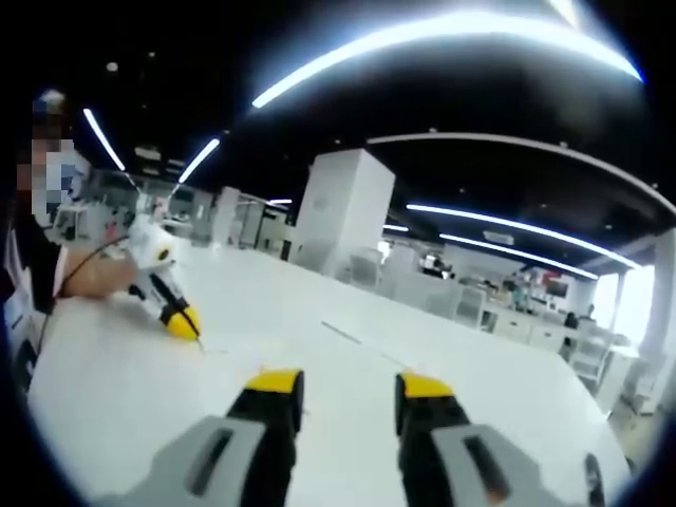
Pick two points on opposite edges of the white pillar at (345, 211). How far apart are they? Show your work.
Real size ≈ 126.9 cm
Edge pixels: (302, 200), (384, 222)
Size in the image = √((384 − 302)² + (222 − 200)²) = 85 px
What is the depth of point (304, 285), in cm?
86.5
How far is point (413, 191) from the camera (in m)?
3.885
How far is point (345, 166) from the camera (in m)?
2.828
